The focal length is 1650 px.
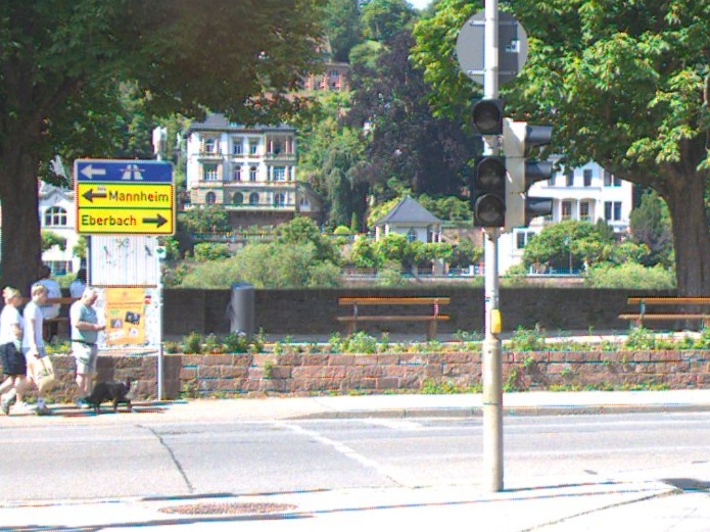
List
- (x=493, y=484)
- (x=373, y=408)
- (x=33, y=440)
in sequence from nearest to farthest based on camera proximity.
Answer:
(x=493, y=484), (x=33, y=440), (x=373, y=408)

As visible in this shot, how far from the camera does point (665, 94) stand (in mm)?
33770

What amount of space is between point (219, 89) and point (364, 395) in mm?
5992

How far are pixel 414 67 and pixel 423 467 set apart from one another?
78.9ft

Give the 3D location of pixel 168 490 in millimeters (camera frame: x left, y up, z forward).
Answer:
(1608, -1850, 14387)

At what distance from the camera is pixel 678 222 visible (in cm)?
3538

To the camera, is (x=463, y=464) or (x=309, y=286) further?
(x=309, y=286)

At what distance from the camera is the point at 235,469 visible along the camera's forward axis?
15894 mm

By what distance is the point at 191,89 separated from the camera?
33.3 meters

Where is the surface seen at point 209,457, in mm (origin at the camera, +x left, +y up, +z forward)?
(1457, -1856, 16857)

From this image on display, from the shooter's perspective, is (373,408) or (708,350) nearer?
(373,408)

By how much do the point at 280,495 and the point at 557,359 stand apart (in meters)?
14.0

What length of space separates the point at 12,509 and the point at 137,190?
13279 mm

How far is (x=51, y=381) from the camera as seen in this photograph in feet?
77.4

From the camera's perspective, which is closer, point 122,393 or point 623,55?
point 122,393

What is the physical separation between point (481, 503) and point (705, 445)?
5.90 meters

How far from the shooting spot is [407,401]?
25.5 metres

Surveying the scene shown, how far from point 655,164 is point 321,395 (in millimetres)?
10684

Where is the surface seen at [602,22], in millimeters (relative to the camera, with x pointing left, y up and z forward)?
(-4932, 4637, 32823)

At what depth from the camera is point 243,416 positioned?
78.5 ft

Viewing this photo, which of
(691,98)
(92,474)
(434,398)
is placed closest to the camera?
(92,474)

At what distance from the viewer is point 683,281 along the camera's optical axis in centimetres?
3530

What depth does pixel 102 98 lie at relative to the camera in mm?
34298
